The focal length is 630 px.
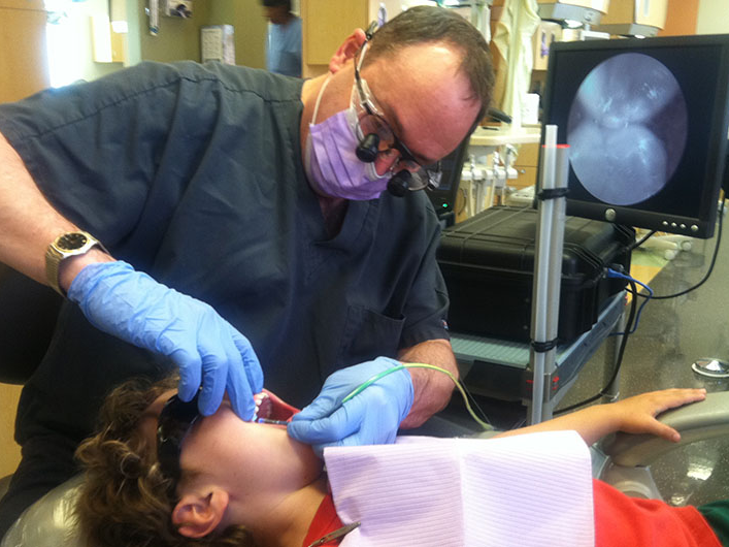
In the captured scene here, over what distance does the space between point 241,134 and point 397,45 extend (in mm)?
309

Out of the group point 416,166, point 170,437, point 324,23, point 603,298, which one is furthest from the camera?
point 324,23

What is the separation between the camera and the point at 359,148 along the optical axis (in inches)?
41.6

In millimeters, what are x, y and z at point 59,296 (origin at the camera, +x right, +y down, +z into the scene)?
(-530, 40, 1087)

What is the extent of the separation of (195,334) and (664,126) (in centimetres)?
108

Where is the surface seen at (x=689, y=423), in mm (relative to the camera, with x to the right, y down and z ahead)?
(532, 246, 1031)

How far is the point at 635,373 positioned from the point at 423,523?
7.28 feet

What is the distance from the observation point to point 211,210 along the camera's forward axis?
106 cm

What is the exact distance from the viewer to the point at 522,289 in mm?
1508

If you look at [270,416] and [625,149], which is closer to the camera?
[270,416]

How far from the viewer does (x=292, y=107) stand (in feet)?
3.79

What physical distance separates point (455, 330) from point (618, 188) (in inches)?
20.9

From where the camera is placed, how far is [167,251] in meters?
1.05

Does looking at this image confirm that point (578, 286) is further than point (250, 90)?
Yes

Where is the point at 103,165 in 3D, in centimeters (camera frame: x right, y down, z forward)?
(-40, -17, 96)

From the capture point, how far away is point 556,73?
1507 millimetres

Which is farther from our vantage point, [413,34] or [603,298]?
[603,298]

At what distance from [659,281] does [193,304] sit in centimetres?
359

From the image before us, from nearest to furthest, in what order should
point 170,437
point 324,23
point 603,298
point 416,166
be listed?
1. point 170,437
2. point 416,166
3. point 603,298
4. point 324,23

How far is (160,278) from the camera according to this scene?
107cm

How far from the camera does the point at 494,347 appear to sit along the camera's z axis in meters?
1.56

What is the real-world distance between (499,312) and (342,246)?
21.8 inches

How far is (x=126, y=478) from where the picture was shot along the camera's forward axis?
0.93 m
